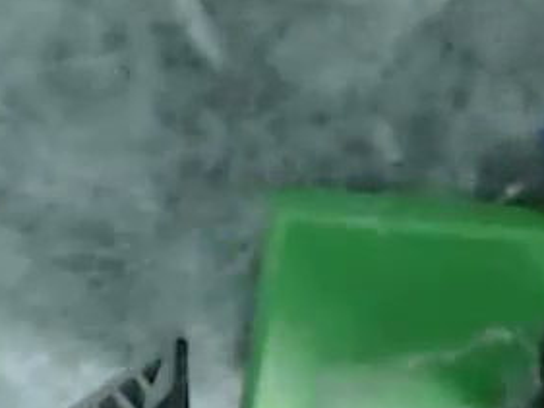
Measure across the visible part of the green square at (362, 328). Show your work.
Real size ≈ 3.6 cm
Edges: (255, 321), (539, 341)
Apparent size = sqrt((539 - 255)^2 + (341 - 321)^2) = 285 px
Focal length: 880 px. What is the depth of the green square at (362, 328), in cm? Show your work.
Distance = focal length * real size / apparent size = 880 * 3.6 / 285 = 11.1 cm
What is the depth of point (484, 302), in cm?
10.8
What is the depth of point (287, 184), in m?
0.11
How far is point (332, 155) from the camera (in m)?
0.11
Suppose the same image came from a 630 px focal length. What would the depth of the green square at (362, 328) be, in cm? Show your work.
Distance = focal length * real size / apparent size = 630 * 3.6 / 285 = 8.0 cm
